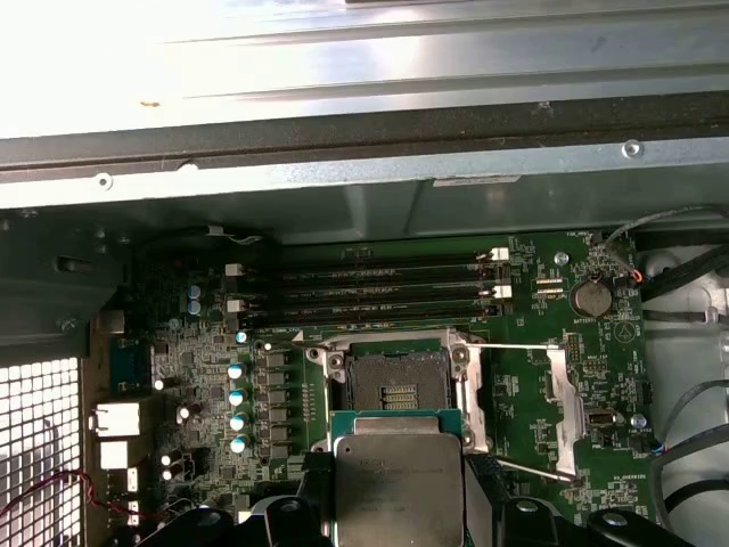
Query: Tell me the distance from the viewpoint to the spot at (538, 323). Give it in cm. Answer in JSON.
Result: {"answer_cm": 25.9}
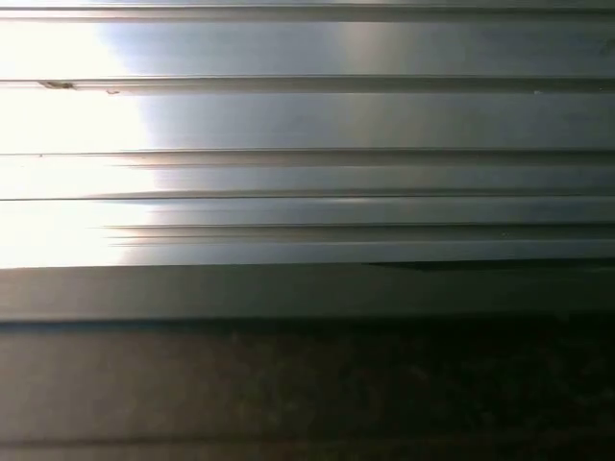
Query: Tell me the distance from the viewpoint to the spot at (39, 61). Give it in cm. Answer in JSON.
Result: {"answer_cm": 20.3}
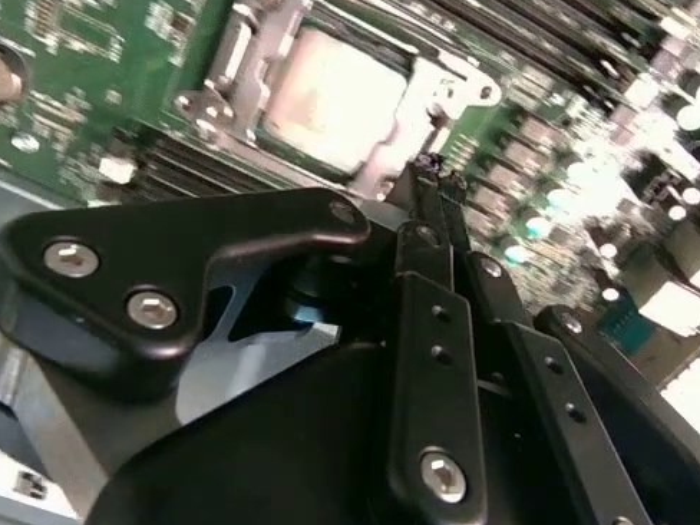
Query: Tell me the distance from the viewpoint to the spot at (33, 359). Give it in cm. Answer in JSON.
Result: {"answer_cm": 7.2}
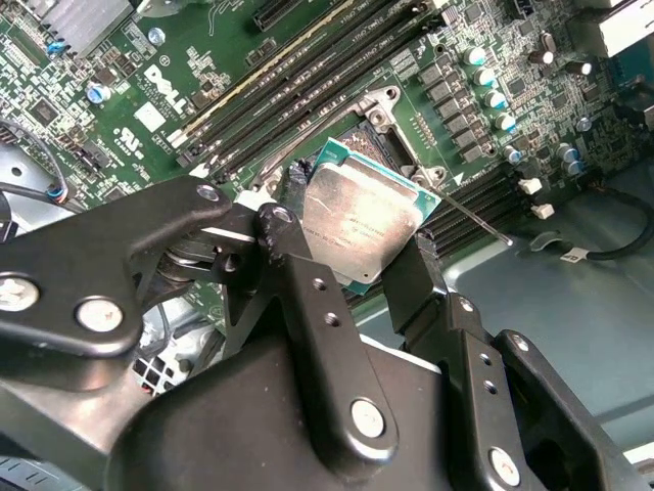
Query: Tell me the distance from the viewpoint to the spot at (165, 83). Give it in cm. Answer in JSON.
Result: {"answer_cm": 21.4}
